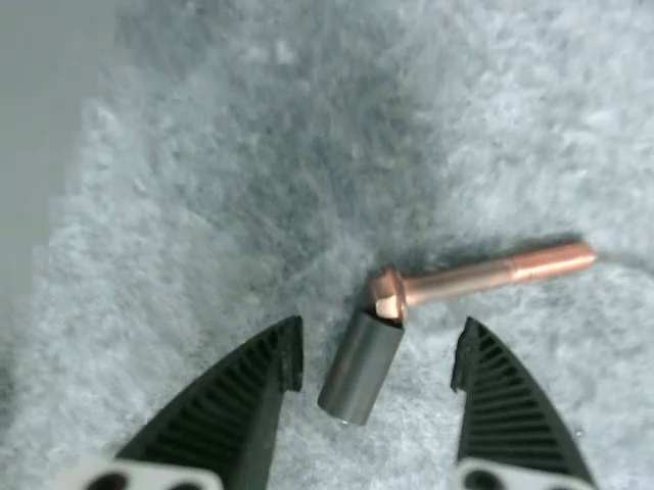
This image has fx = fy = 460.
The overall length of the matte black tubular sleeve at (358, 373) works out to 1.3 inches.
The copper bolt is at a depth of 5.6 inches.
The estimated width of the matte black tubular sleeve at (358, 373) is 0.7 inches.
